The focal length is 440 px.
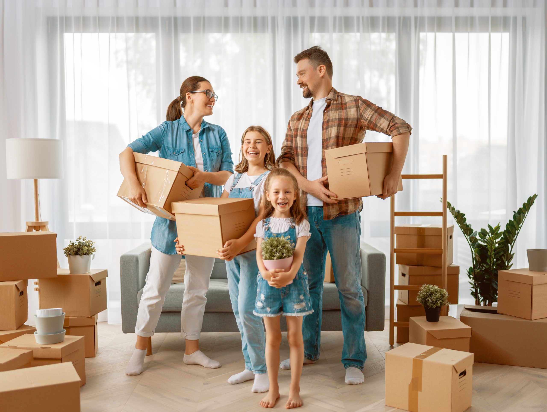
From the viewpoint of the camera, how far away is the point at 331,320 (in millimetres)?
2721

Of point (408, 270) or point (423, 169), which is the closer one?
point (408, 270)

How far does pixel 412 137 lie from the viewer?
355 centimetres

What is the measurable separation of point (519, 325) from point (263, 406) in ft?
4.91

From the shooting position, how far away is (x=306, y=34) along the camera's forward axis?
349 centimetres

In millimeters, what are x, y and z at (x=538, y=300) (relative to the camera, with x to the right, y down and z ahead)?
(1466, 523, 2441)

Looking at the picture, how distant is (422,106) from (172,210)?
7.87 ft

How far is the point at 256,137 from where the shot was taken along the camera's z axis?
2.12 m

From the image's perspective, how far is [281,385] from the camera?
219 cm

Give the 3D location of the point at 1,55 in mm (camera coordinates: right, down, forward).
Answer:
(-2121, -1173, 3451)

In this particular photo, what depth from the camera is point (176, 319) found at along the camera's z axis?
2707mm

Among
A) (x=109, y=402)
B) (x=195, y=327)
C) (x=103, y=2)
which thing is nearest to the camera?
(x=109, y=402)

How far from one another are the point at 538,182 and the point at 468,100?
0.86m

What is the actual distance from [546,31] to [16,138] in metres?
4.00

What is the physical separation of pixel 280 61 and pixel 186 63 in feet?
2.44

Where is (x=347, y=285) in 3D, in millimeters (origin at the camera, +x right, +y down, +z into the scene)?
(375, 402, 2246)

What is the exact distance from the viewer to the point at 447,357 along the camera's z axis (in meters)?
1.92

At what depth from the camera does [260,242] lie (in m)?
1.96

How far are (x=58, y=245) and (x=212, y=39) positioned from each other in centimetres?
204

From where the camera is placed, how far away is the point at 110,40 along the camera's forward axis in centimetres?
346

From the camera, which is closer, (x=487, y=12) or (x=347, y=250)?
(x=347, y=250)

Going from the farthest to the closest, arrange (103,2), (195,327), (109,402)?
1. (103,2)
2. (195,327)
3. (109,402)

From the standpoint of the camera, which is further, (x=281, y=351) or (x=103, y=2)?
(x=103, y=2)
